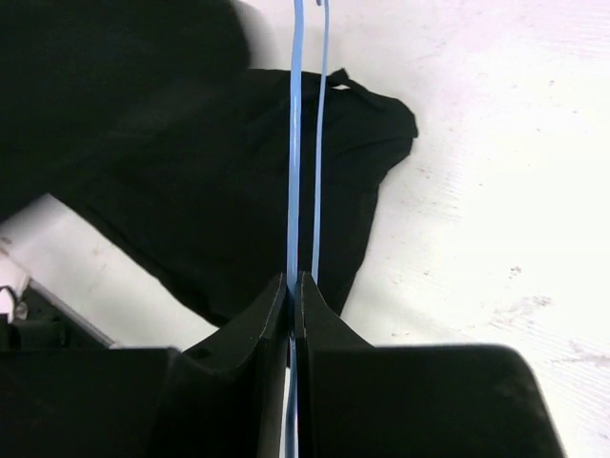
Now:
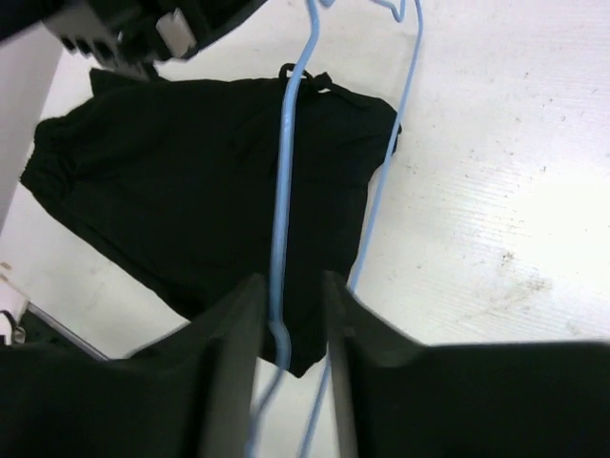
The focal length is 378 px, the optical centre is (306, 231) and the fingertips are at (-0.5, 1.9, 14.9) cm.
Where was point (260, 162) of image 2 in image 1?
[271, 158]
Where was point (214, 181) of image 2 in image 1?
[224, 173]
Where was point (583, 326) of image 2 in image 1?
[586, 345]
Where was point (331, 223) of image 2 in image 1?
[340, 225]
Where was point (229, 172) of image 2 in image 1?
[239, 165]
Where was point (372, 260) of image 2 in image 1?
[378, 263]
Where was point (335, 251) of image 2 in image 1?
[343, 252]
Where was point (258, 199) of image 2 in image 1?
[268, 196]
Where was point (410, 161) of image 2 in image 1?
[424, 165]
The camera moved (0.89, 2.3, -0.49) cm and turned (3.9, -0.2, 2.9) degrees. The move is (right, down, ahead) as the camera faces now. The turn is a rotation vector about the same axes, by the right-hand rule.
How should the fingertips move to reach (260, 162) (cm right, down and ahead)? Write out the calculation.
Match in image 1: (271, 158)
Lens distortion: small
With the camera's turn undone = (271, 158) rotated by (-3.9, 0.2, -2.9) degrees = (270, 186)
Shift in y = 186 − 162 = 24 px
Pixels from centre = 186 − 231 = -45 px
Depth = (focal length × move down − pixels from centre × move ahead) ÷ shift = (378 × 2.3 − (-45) × (-0.49)) ÷ 24 = (869.4 − 22.05) ÷ 24 = 847.35 ÷ 24 = 35.3 cm
Right of the camera = (x − centre x) × depth ÷ focal length = (260 − 306) × 35.3 ÷ 378 = -4.3 cm
Down from the camera = (y − centre y) × depth ÷ focal length = (162 − 231) × 35.3 ÷ 378 = -6.4 cm
From the fingertips = (right, down, depth) − fingertips = (-4.3, -6.4, 35.3) − (-0.5, 1.9, 14.9) = (-3.8, -8.3, 20.4) cm
Between the fingers? no
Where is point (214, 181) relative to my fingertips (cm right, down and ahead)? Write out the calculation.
Match in image 1: (224, 173)
Lens distortion: small
With the camera's turn undone = (224, 173) rotated by (-3.9, 0.2, -2.9) degrees = (224, 203)
Shift in y = 203 − 181 = 22 px
Pixels from centre = 203 − 231 = -28 px
Depth = (focal length × move down − pixels from centre × move ahead) ÷ shift = (378 × 2.3 − (-28) × (-0.49)) ÷ 22 = (869.4 − 13.72) ÷ 22 = 855.68 ÷ 22 = 38.9 cm
Right of the camera = (x − centre x) × depth ÷ focal length = (214 − 306) × 38.9 ÷ 378 = -9.5 cm
Down from the camera = (y − centre y) × depth ÷ focal length = (181 − 231) × 38.9 ÷ 378 = -5.1 cm
From the fingertips = (right, down, depth) − fingertips = (-9.5, -5.1, 38.9) − (-0.5, 1.9, 14.9) = (-9.0, -7.0, 24.0) cm
Between the fingers? no
